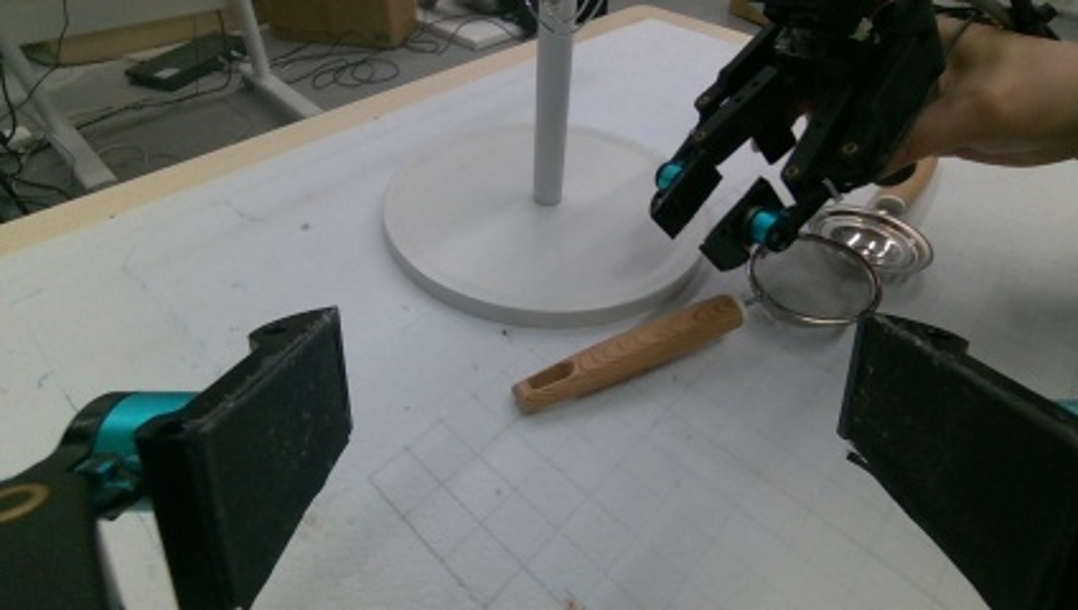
[request] What's the actual width across the handle at 667,336, in centimetres? Just the number.
[reply] 2.1
[request] Can you estimate how long the handle at 667,336 is, in centimetres? Just the number.
[reply] 12.1
[request] What is the distance between the camera and the handle at 667,336, in centimetres? Just the number.
[reply] 26.4
